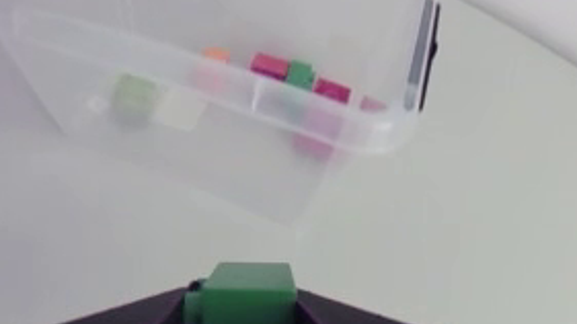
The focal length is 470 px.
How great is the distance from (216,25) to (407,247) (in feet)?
0.832

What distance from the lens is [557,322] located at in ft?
1.138

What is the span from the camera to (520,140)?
44.4 centimetres

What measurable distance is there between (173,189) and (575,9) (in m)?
0.516

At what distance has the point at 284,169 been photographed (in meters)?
0.389

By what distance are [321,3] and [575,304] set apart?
0.349m

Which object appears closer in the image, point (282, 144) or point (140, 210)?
point (140, 210)

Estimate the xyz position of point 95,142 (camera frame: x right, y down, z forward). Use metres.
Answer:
(-0.166, -0.018, 0.380)

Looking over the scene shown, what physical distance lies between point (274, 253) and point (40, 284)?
18.3 cm

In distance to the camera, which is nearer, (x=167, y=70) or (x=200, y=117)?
(x=167, y=70)

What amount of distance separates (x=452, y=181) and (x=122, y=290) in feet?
0.965

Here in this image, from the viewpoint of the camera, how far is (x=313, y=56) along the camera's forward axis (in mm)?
401

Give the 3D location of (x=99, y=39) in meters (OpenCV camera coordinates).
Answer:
(-0.093, -0.062, 0.213)

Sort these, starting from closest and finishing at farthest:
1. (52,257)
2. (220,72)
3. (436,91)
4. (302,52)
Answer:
1. (220,72)
2. (52,257)
3. (302,52)
4. (436,91)

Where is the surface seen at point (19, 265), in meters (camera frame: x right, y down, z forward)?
(-0.208, 0.081, 0.314)

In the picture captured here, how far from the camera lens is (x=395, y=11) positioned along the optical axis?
342mm

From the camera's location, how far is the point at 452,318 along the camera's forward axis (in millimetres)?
340

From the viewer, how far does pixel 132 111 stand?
1.312ft

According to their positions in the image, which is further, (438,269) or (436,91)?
(436,91)

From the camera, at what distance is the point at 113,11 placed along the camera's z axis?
400 millimetres

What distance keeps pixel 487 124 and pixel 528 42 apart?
178 mm

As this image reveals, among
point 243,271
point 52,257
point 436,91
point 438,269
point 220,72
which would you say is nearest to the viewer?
point 243,271

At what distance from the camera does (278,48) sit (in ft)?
1.335
